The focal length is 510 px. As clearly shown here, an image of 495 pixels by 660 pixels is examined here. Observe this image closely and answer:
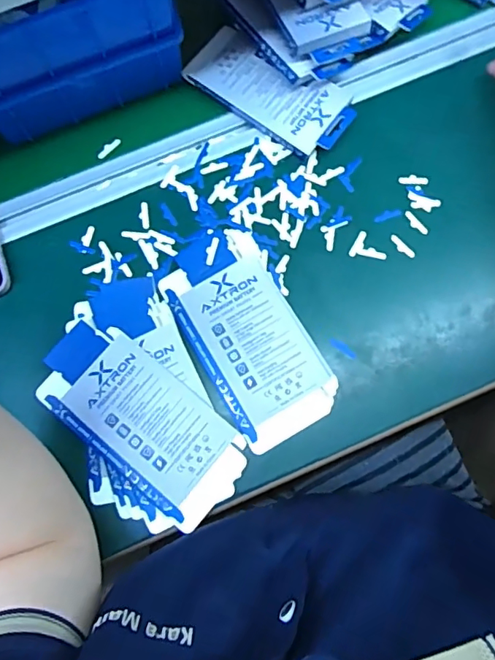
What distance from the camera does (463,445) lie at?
2.352ft

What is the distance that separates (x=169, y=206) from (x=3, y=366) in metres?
0.21

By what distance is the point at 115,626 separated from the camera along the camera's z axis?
273 mm

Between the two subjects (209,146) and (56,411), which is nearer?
(56,411)

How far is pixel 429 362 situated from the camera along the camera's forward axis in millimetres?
439

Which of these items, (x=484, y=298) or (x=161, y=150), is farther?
(x=161, y=150)

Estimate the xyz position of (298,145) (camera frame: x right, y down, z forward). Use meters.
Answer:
(0.048, -0.175, 0.481)

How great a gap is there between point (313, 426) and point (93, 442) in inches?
7.33

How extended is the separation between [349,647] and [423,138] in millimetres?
438

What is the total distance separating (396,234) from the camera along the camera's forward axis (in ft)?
1.54

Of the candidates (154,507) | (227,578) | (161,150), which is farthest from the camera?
(161,150)

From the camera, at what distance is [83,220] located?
1.578ft

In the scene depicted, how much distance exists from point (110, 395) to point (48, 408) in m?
0.05

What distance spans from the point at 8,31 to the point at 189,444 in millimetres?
350

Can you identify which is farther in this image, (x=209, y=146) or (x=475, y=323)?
(x=209, y=146)

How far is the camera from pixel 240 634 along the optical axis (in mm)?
277

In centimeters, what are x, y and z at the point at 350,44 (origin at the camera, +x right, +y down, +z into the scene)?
(9.6, -26.4, 46.9)

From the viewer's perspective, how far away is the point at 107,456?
424 mm

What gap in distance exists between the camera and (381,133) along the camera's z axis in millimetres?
487

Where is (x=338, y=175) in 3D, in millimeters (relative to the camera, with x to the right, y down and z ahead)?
(87, -147, 483)

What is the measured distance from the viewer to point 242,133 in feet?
1.62

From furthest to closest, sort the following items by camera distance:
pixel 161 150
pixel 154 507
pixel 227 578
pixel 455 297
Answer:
pixel 161 150
pixel 455 297
pixel 154 507
pixel 227 578

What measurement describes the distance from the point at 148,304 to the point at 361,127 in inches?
10.47
